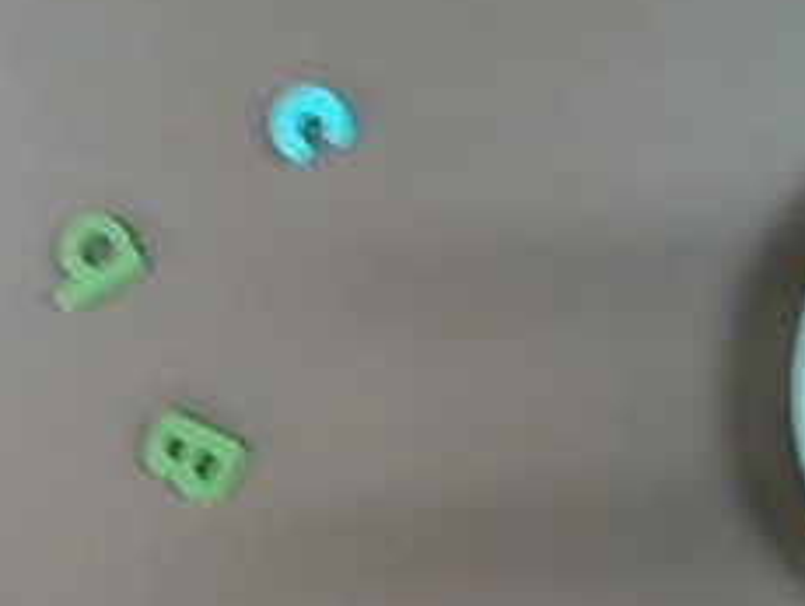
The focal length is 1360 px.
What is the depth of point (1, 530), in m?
0.477
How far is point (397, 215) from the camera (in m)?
0.460
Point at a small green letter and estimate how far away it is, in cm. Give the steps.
Position in the image: (190, 453)
Edge pixels: (147, 435), (235, 479)
Size in pixels = √((235 − 147)² + (479 − 435)²) = 98 px
True size ≈ 3.4 cm
Depth = focal length × true size ÷ size in pixels = 1360 × 3.4 ÷ 98 = 47.2 cm
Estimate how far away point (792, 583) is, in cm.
48.7
